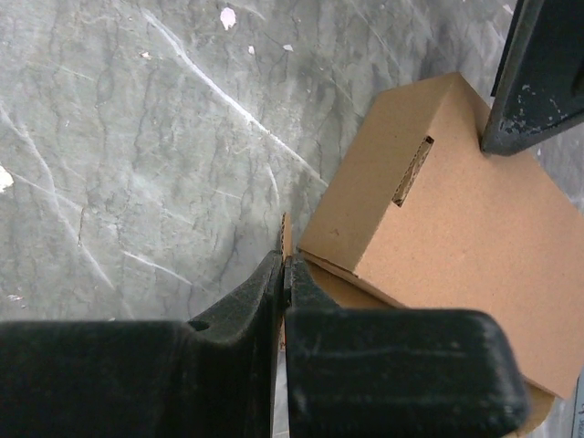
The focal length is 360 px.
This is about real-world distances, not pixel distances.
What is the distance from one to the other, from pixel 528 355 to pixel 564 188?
15.1cm

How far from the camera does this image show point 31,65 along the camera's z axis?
0.12 m

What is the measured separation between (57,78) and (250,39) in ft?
0.25

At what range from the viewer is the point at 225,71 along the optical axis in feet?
0.50

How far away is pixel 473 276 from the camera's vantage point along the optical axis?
0.16 meters

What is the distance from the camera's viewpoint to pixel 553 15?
0.336 ft

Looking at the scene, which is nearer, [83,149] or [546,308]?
[83,149]

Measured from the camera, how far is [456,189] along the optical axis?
14.8 cm

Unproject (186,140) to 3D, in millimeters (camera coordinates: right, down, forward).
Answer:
(-47, -32, 149)

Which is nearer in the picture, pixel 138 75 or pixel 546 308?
pixel 138 75

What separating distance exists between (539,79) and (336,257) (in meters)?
0.09

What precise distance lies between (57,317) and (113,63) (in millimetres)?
100

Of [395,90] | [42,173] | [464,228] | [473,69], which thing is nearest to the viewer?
[42,173]

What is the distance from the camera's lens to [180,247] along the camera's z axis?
0.505ft

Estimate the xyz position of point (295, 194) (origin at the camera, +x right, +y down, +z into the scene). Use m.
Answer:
(-0.002, -0.010, 0.174)

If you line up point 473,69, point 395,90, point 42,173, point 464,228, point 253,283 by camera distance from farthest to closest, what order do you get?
point 473,69, point 395,90, point 464,228, point 42,173, point 253,283

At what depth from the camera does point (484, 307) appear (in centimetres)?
16.4

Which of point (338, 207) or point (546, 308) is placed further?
point (546, 308)

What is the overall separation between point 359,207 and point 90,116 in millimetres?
111

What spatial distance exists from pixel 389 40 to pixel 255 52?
7.5cm

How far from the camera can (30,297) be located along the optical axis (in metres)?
0.13

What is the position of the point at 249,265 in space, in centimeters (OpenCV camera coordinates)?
(-2.3, 2.3, 16.9)

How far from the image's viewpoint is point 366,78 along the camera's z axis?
7.17 inches
